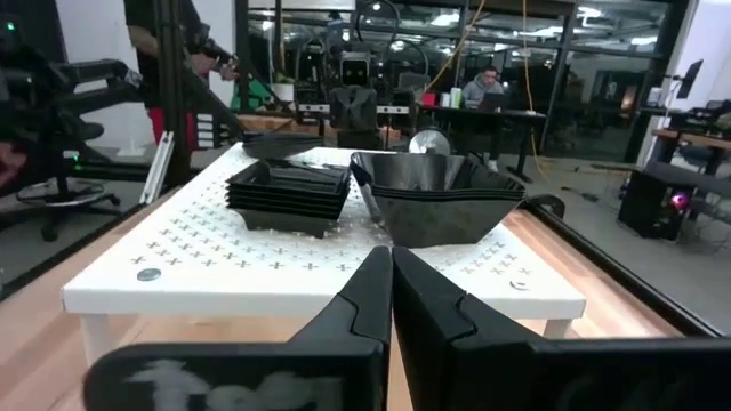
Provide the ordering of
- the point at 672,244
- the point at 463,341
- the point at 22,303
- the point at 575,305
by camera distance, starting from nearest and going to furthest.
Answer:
1. the point at 463,341
2. the point at 575,305
3. the point at 22,303
4. the point at 672,244

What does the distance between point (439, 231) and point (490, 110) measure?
4215 mm

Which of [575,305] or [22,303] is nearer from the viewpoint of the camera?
[575,305]

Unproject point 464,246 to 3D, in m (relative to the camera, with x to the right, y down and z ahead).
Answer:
(0.058, 0.025, 0.219)

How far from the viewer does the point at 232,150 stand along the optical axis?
15.84 inches

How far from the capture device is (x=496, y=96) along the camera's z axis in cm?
406.9

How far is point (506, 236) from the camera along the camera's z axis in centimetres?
23.6

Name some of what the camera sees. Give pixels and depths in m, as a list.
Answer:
- bowl (434, 196): 0.185 m

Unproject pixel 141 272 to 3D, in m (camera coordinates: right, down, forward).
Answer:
(-0.098, 0.030, 0.162)

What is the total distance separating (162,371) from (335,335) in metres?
0.030

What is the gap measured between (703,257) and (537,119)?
2.178 m

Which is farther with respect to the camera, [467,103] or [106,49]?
[467,103]

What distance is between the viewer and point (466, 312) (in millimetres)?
69

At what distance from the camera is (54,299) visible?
370 millimetres

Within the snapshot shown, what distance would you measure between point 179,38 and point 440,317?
747 mm

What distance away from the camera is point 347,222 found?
0.776ft

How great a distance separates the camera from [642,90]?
13.897ft

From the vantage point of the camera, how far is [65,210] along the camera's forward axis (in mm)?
2282
